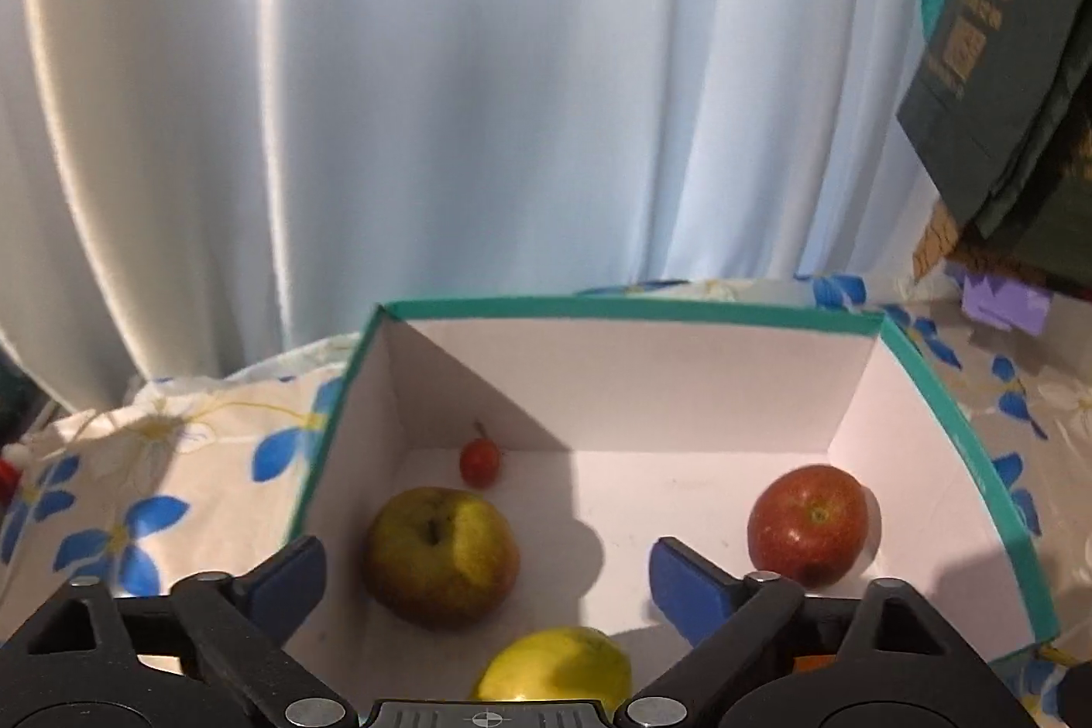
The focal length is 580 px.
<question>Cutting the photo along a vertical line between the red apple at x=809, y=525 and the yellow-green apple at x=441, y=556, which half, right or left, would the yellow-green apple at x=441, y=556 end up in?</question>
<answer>left</answer>
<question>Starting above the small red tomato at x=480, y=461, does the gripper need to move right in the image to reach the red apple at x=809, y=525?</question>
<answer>yes</answer>
